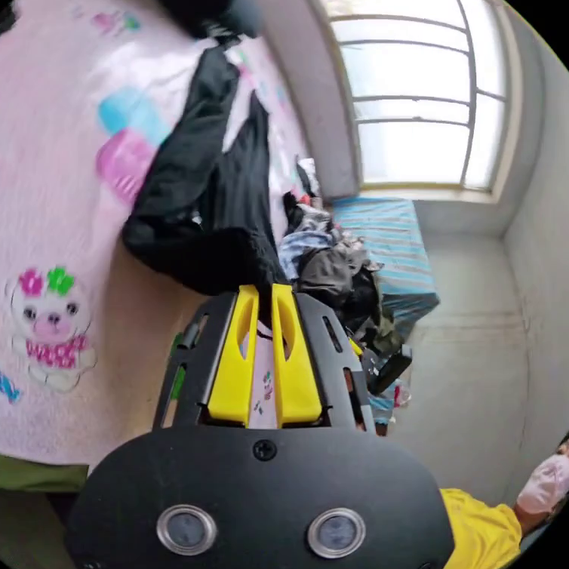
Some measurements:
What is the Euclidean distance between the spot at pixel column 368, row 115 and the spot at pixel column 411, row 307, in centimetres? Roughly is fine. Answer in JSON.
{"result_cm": 213}
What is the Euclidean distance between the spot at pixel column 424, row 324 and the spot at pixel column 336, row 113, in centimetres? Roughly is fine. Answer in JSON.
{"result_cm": 271}
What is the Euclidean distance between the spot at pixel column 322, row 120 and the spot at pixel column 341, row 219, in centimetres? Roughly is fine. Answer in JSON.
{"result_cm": 116}
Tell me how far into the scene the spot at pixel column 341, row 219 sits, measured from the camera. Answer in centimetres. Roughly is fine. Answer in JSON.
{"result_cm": 250}
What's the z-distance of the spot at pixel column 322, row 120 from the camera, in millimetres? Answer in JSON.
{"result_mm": 1809}
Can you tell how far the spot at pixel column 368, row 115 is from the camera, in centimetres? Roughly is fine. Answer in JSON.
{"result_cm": 186}
